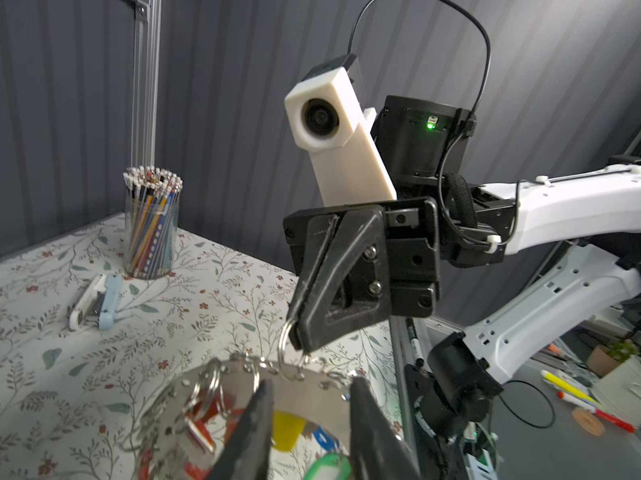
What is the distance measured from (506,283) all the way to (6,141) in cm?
102.4

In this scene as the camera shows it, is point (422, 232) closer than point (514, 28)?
Yes

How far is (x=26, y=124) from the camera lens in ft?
1.40

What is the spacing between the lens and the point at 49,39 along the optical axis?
41.9 centimetres

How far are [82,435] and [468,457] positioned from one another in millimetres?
521

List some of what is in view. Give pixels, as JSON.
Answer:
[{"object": "keyring", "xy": [307, 399]}, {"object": "yellow tag", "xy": [286, 428]}]

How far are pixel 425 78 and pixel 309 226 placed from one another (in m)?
0.52

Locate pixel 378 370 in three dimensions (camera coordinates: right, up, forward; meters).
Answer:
(0.108, -0.229, 0.512)

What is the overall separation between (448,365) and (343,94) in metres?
0.39

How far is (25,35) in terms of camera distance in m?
0.39

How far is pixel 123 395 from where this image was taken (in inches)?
12.97

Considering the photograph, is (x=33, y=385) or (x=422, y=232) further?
(x=33, y=385)

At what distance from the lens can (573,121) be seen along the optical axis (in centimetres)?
53.9

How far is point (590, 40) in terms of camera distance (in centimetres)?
49.3

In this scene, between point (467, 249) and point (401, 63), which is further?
point (401, 63)

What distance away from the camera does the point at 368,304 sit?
0.17m

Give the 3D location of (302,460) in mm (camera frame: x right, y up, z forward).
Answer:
(-23, -261, 340)

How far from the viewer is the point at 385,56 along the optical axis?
539 millimetres
